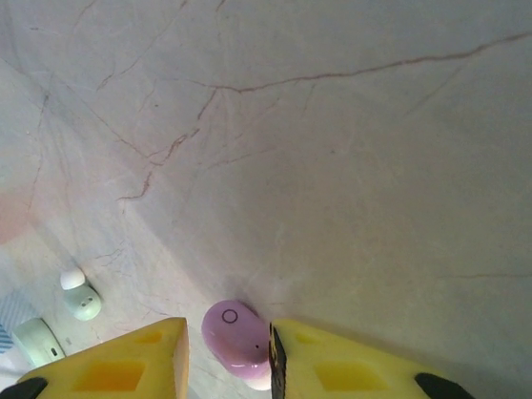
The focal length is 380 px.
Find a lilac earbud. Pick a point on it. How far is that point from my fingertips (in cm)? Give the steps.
Where the fingertips would meet: at (228, 337), depth ≈ 9.3 cm
Lilac earbud: at (235, 337), depth ≈ 9.5 cm
Ahead = object depth - fingertip depth = 9.5 - 9.3 = 0.2 cm
Right of the fingertips ≈ 0.2 cm
Down from the fingertips ≈ 0.1 cm
Straight-line distance = sqrt(ahead^2 + right^2 + down^2) = sqrt(0.2^2 + 0.2^2 + 0.1^2) = 0.3 cm
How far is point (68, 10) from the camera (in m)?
0.101
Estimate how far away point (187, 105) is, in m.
0.086
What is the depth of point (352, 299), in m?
0.079
